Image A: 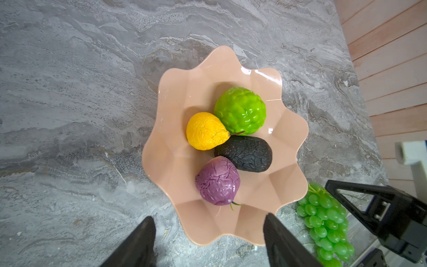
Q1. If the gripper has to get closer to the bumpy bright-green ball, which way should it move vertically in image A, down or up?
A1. up

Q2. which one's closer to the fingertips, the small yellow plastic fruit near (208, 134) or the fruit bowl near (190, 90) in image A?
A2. the small yellow plastic fruit

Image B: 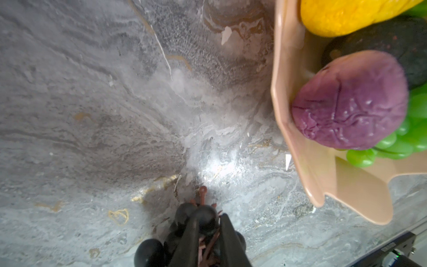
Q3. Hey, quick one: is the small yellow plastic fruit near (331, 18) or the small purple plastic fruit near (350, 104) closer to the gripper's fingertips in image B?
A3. the small purple plastic fruit

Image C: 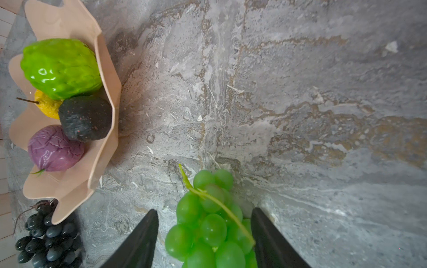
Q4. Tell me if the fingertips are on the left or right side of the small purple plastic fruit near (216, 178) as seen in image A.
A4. left

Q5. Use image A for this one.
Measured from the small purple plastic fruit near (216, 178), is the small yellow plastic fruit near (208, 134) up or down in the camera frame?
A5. up

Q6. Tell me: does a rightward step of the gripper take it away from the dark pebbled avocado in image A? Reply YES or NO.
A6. NO

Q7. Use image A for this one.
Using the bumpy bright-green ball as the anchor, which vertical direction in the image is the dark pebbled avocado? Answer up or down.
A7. down

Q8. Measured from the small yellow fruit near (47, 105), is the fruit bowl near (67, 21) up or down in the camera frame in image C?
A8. up

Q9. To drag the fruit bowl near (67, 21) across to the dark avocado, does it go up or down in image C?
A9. down

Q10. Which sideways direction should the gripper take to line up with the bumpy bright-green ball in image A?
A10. right

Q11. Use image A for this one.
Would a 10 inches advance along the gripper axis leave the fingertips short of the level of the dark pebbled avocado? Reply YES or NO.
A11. NO

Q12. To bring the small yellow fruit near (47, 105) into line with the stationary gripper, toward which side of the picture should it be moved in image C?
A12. right

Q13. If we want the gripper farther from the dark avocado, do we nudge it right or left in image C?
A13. right

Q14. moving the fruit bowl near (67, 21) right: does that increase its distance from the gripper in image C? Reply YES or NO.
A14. NO

